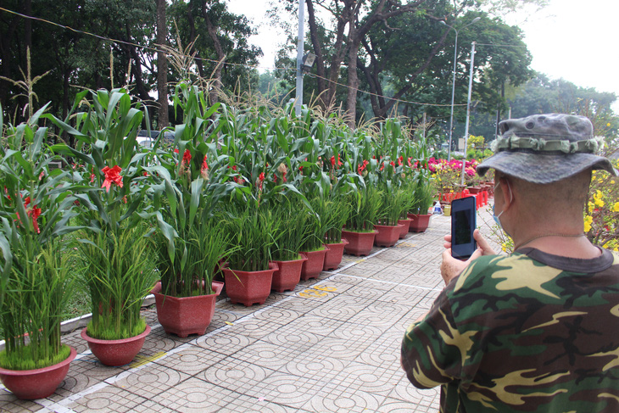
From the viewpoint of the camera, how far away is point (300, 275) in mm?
6293

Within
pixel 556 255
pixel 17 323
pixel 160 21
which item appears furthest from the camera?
pixel 160 21

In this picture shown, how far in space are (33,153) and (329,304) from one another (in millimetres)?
3480

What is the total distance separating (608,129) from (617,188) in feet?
5.95

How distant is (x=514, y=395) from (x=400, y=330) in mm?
3610

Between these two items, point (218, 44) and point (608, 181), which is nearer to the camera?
point (608, 181)

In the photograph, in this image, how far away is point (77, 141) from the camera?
3.75 meters

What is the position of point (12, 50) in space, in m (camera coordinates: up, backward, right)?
(8.02, -23.58, -15.27)

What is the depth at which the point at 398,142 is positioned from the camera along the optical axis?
9.94m

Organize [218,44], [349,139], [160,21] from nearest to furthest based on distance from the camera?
[349,139] < [160,21] < [218,44]

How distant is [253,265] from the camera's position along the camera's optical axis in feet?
17.8

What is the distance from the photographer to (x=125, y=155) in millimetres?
3723

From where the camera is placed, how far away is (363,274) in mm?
7023

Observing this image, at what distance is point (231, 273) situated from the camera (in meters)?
5.33

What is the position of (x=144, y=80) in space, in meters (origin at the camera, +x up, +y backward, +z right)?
(7.67, -28.03, -10.08)

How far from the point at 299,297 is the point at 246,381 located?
2.24m

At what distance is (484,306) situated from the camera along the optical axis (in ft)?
3.85

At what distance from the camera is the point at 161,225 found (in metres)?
3.72

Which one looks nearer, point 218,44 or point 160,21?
point 160,21

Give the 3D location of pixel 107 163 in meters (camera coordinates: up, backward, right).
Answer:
(0.35, -3.75, -1.65)

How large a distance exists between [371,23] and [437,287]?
2123cm

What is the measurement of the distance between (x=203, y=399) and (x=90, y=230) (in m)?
1.62

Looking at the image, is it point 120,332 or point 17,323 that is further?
point 120,332
